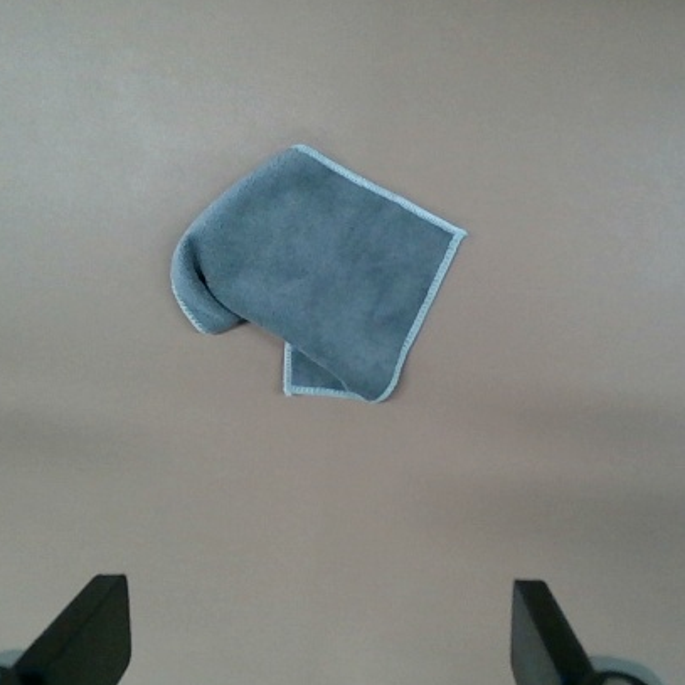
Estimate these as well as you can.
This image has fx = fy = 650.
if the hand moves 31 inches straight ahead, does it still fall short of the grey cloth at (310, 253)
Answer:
no
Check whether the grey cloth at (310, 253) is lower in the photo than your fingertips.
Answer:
no
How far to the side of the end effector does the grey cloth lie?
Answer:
left by 1.3 inches
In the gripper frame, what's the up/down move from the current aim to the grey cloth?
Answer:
up by 3.9 inches
